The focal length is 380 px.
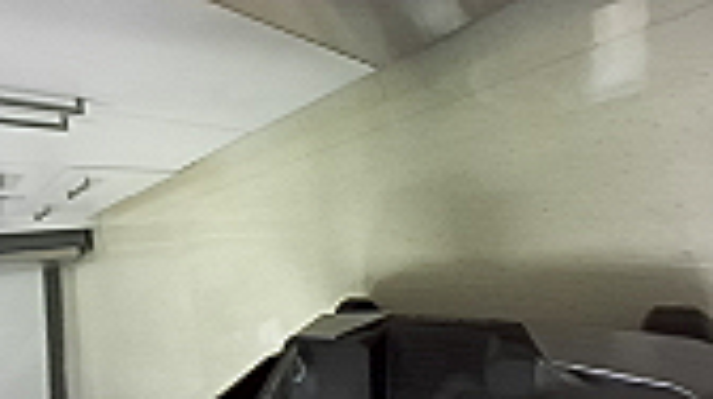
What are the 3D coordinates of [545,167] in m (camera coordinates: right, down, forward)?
(0.351, -0.059, 0.710)

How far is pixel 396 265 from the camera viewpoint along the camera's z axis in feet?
2.996

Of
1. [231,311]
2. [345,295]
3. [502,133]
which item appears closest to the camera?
[502,133]

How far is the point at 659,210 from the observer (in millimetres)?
601

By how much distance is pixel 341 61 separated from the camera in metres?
0.828

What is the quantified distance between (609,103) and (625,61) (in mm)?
70

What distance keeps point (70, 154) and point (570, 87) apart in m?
1.292

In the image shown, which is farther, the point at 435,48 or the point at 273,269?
the point at 273,269

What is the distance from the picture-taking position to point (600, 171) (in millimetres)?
657

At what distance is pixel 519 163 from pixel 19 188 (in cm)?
165.2

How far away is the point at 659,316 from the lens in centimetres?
51.5

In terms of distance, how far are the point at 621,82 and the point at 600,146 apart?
0.107 m

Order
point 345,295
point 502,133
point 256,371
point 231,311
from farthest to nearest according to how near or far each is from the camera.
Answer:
point 231,311
point 345,295
point 502,133
point 256,371

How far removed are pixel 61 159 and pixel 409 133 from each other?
1037 millimetres

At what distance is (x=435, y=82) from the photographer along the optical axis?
0.840 m

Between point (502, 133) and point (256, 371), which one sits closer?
point (256, 371)

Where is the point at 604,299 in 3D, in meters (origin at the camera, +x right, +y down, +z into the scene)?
(0.419, 0.168, 0.644)

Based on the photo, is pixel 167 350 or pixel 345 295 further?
pixel 167 350

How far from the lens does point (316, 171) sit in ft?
3.629

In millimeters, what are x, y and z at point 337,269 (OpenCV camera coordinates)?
(-50, 192, 1048)

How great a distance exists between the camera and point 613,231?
642 mm

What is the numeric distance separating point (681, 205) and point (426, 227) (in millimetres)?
440

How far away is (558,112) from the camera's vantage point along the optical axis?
0.692 m
